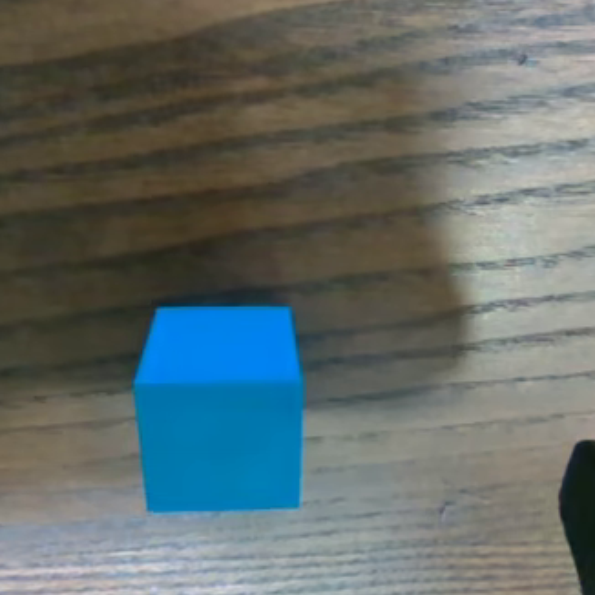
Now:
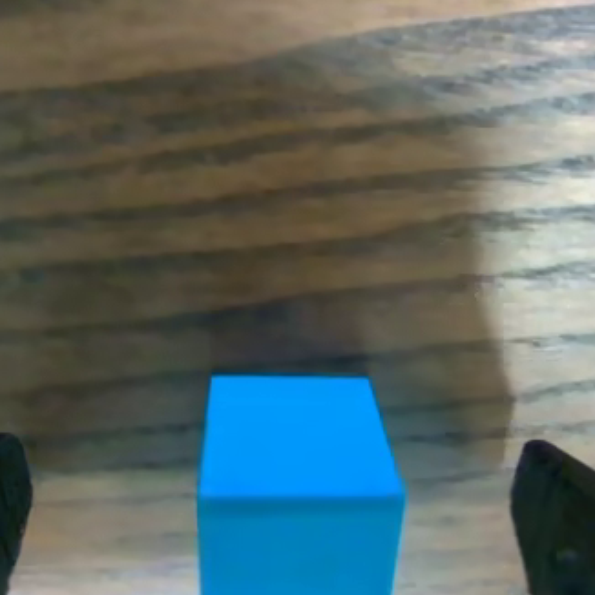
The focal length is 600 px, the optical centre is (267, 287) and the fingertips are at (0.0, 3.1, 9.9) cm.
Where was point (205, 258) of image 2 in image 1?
[145, 204]
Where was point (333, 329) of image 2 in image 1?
[254, 264]
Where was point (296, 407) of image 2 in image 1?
[224, 327]
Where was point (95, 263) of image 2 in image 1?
[54, 211]
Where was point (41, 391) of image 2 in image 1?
[13, 325]
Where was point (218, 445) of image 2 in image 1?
[156, 354]
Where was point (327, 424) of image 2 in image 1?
[248, 337]
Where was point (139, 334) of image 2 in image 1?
[95, 272]
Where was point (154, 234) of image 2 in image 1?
[101, 185]
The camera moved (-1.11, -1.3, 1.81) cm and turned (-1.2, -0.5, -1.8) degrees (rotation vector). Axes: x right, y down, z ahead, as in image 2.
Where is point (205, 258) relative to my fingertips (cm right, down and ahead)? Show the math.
Match in image 1: (145, 204)
Lens distortion: small
Without the rotation = (145, 204) rotated by (1.2, 0.5, 1.8) degrees = (153, 188)
Parallax in y = 188 − 258 = -70 px
Pixels from centre = 188 − 287 = -99 px
Depth = (focal length × move down − pixels from centre × move ahead) ÷ parallax = (600 × (-1.3) − (-99) × 1.81) ÷ (-70) = (-780 − (-179.19)) ÷ (-70) = -600.81 ÷ (-70) = 8.6 cm
Right of the camera = (x − centre x) × depth ÷ focal length = (205 − 267) × 8.6 ÷ 600 = -0.9 cm
Down from the camera = (y − centre y) × depth ÷ focal length = (258 − 287) × 8.6 ÷ 600 = -0.4 cm
Offset = (right, down, depth) − fingertips = (-0.9, -0.4, 8.6) − (0.0, 3.1, 9.9) = (-0.9, -3.5, -1.3) cm
Would closing now pinch that exact spot? no
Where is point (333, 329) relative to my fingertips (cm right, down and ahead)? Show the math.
Match in image 1: (254, 264)
Lens distortion: small
Without the rotation = (254, 264) rotated by (1.2, 0.5, 1.8) degrees = (260, 251)
Parallax in y = 251 − 329 = -78 px
Pixels from centre = 251 − 287 = -36 px
Depth = (focal length × move down − pixels from centre × move ahead) ÷ parallax = (600 × (-1.3) − (-36) × 1.81) ÷ (-78) = (-780 − (-65.16)) ÷ (-78) = -714.84 ÷ (-78) = 9.2 cm
Right of the camera = (x − centre x) × depth ÷ focal length = (333 − 267) × 9.2 ÷ 600 = 1.0 cm
Down from the camera = (y − centre y) × depth ÷ focal length = (329 − 287) × 9.2 ÷ 600 = 0.6 cm
Offset = (right, down, depth) − fingertips = (1.0, 0.6, 9.2) − (0.0, 3.1, 9.9) = (1.0, -2.5, -0.7) cm
Would closing now pinch that exact spot? no
